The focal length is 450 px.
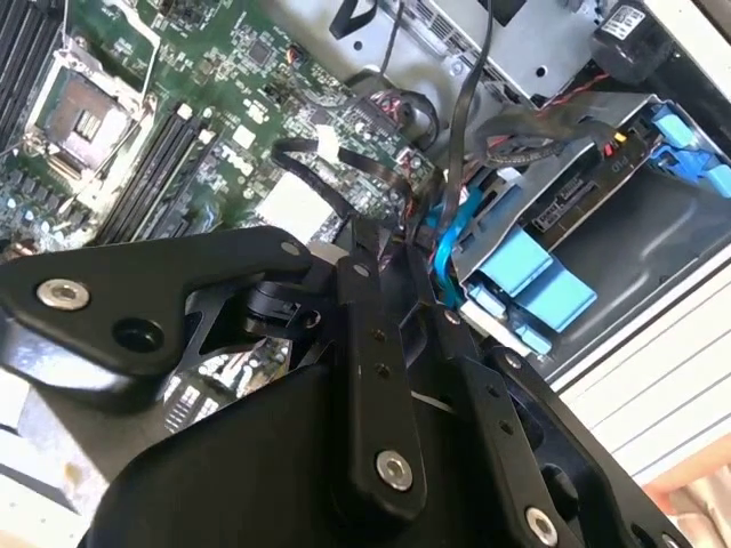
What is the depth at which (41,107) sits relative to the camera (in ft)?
1.07

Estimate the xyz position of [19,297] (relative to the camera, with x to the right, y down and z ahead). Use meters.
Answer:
(-0.049, 0.003, 0.064)

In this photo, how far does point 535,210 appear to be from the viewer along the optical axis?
0.21m

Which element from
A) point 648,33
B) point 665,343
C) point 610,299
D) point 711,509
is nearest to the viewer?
point 648,33

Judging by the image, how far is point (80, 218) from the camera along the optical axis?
0.35m

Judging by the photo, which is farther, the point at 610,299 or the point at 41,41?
the point at 41,41

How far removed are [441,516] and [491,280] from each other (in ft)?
0.53

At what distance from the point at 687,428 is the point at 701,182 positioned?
1.072 feet

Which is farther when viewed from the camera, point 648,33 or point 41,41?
point 41,41

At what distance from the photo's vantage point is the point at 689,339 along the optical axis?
391 mm

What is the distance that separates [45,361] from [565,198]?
19.7cm

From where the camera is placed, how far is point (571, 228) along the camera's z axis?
0.21 meters

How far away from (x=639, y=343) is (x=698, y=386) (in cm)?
7.6

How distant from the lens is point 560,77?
227mm

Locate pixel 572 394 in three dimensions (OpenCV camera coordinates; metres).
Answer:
(0.195, 0.113, 0.420)

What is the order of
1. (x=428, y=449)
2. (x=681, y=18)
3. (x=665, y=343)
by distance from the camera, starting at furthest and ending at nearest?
(x=665, y=343) > (x=681, y=18) > (x=428, y=449)

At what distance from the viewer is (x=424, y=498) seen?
0.06 meters

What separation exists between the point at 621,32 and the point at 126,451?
222 millimetres

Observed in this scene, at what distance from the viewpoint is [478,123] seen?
1.058 feet

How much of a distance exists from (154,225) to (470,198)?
0.772ft

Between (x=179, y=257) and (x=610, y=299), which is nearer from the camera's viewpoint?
(x=179, y=257)

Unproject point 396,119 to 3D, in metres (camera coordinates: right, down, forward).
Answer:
(0.022, -0.106, 0.311)

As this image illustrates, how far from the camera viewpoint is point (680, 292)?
0.20m
